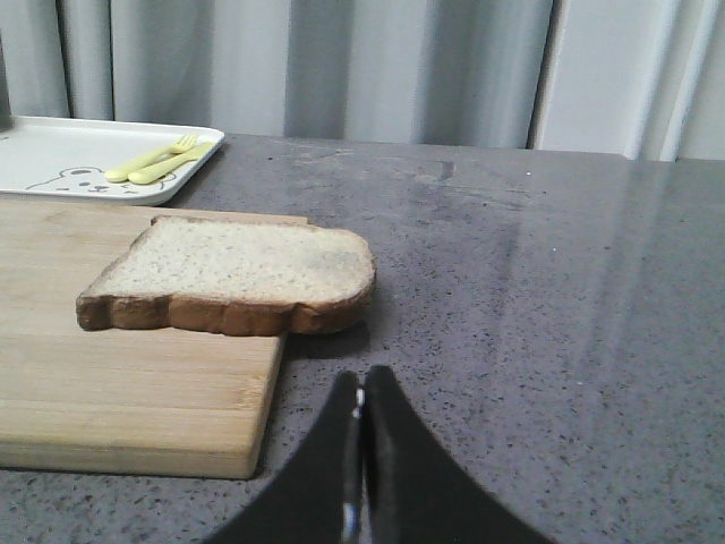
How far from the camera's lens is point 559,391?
0.270m

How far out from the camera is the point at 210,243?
1.062ft

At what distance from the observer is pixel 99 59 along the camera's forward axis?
70.2cm

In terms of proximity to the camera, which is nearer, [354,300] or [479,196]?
[354,300]

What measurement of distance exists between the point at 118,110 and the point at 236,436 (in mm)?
648

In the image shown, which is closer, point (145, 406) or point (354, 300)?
point (145, 406)

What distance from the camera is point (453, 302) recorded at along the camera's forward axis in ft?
1.134

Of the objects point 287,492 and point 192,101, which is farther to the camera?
point 192,101

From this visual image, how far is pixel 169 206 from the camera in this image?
0.472 meters

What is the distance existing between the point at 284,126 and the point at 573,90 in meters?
0.378

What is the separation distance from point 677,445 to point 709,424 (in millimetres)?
27

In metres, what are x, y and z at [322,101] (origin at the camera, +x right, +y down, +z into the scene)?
(-0.050, -0.214, 0.759)

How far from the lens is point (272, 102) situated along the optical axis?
0.747 m

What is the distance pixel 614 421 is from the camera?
9.95 inches

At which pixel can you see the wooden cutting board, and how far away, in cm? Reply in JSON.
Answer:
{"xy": [126, 387], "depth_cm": 22.9}

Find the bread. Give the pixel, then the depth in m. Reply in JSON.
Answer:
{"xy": [232, 275], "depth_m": 0.287}

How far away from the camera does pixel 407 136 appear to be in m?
0.762

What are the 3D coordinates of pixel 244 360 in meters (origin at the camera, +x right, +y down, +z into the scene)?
(-0.051, 0.045, 0.249)

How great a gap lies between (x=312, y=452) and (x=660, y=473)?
202 millimetres
